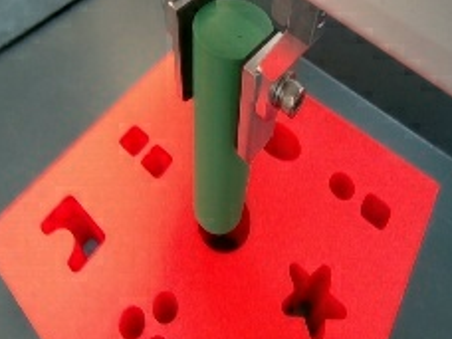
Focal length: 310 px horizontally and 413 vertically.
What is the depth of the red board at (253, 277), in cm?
19.7
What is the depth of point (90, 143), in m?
0.240
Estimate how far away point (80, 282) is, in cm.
19.0
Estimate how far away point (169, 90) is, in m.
0.266
